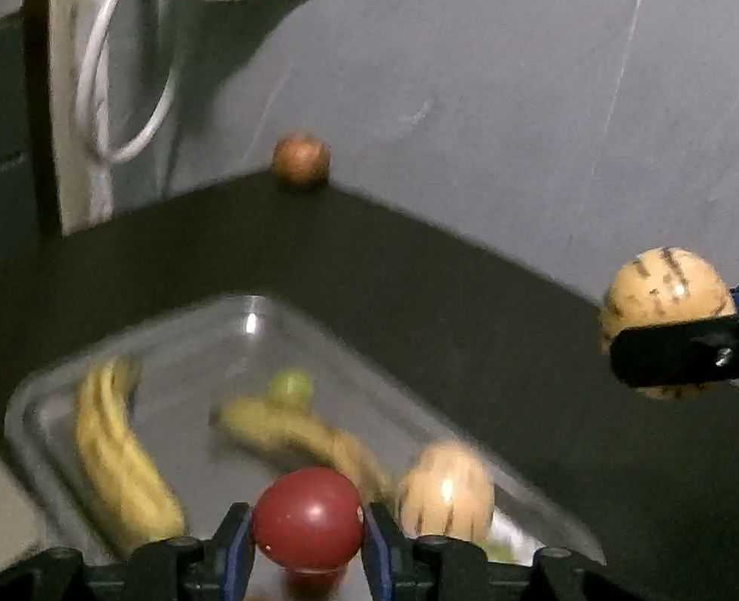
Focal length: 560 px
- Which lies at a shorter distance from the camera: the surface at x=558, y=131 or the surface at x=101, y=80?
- The surface at x=558, y=131, it seems.
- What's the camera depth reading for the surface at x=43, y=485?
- About 22.6 centimeters.
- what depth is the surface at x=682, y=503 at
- Looks like 31.7 centimeters.
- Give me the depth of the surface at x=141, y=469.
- Roughly 22.7 centimeters from the viewpoint.
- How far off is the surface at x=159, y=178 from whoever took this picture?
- Around 84.1 centimeters.
